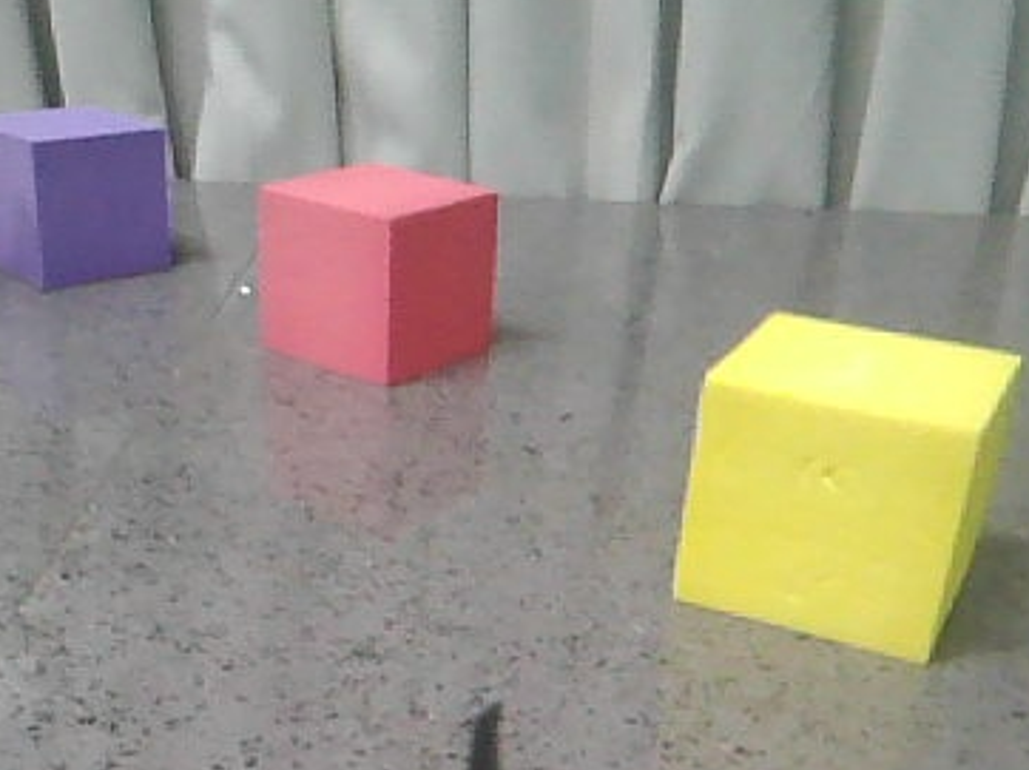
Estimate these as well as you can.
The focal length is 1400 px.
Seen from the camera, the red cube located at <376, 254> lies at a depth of 46.4 cm.
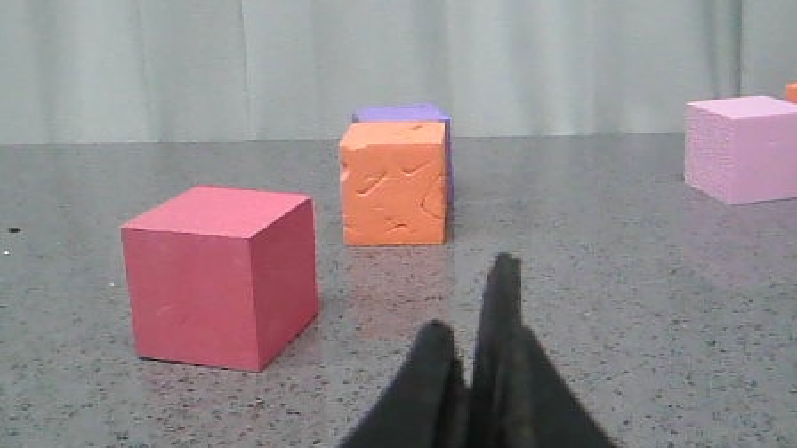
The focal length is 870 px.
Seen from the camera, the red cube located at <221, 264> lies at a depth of 35.8 cm.
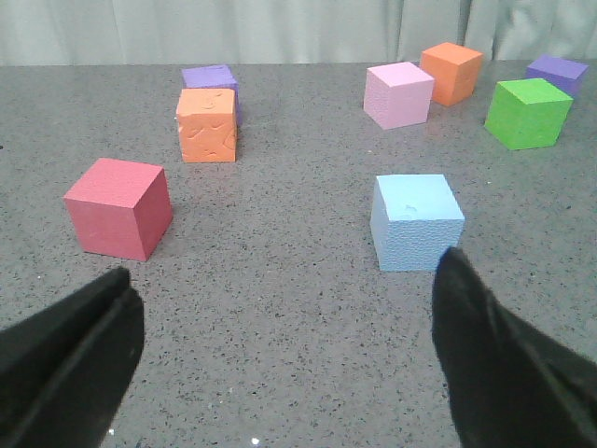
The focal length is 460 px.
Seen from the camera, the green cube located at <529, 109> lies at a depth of 51.6 cm.
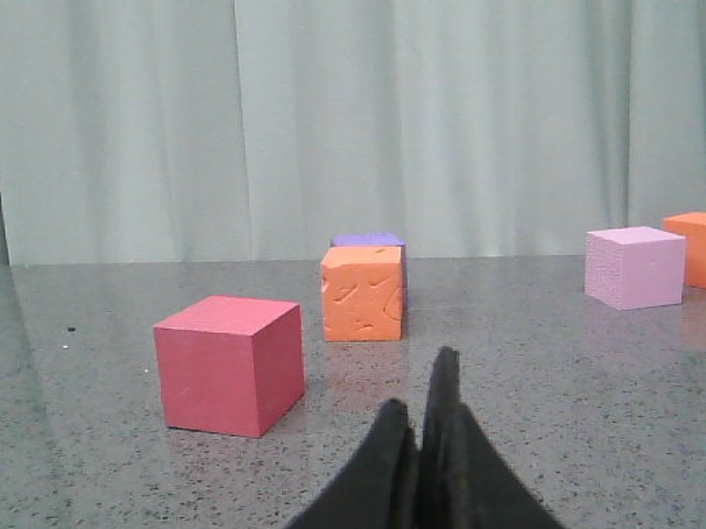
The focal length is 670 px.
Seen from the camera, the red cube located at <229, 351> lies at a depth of 35.8 cm.
